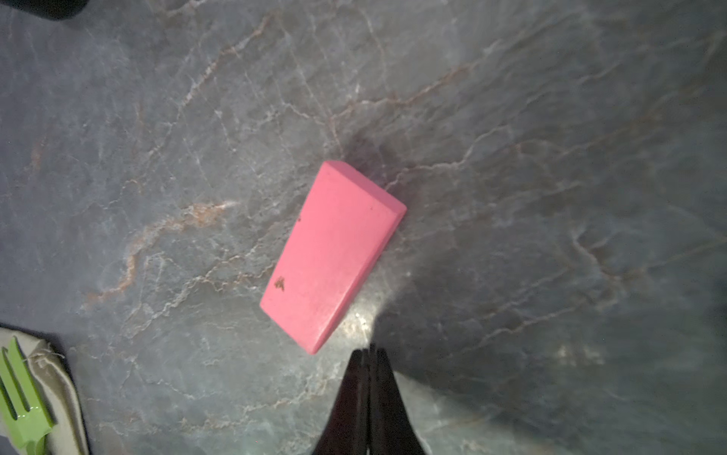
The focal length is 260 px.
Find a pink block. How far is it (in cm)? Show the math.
Pixel: (349, 218)
Opposite edges: (290, 235), (364, 280)
Size in the image = √((364 − 290)² + (280 − 235)²) = 87 px
Actual size ≈ 2.8 cm
Distance = focal length × actual size / size in the image = 260 × 2.8 / 87 = 8.4 cm
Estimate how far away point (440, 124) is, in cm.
7.9
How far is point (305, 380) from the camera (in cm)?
11.7
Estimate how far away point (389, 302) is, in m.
0.095
